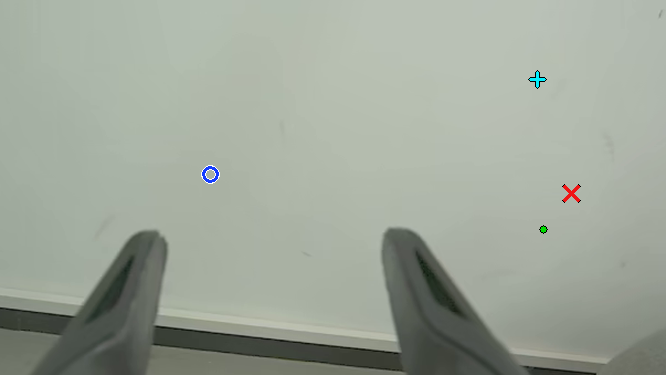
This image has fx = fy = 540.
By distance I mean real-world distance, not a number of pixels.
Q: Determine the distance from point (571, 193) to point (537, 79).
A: 18.3 cm
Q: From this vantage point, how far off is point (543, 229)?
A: 80.2 cm
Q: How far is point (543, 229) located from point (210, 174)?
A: 47.7 cm
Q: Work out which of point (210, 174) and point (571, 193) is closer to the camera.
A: Point (210, 174)
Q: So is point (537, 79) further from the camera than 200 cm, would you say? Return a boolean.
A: False
